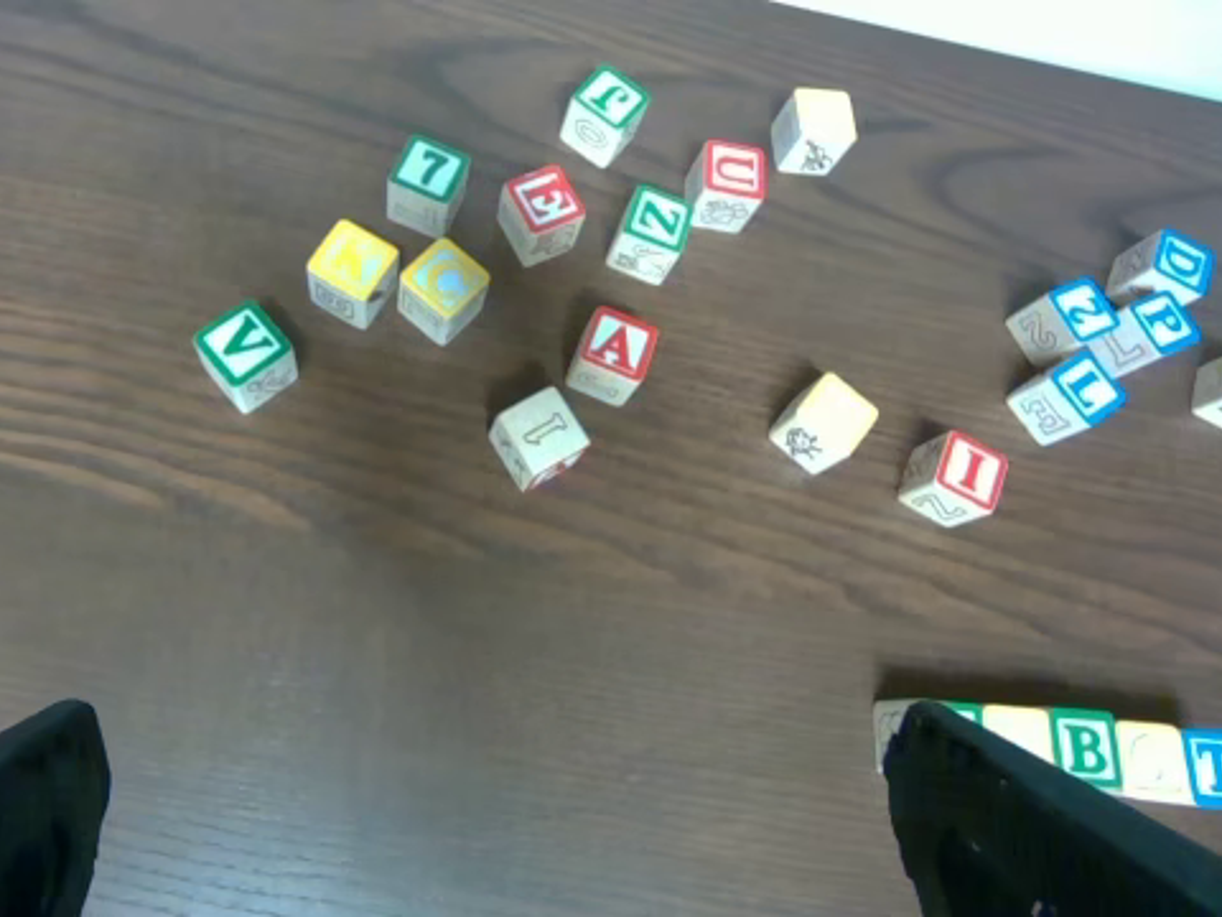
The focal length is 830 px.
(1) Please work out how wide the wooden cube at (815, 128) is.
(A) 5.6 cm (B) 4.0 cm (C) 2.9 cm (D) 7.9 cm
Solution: B
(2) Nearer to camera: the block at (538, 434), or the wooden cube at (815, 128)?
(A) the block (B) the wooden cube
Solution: A
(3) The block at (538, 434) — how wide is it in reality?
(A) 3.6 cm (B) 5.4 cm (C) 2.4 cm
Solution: A
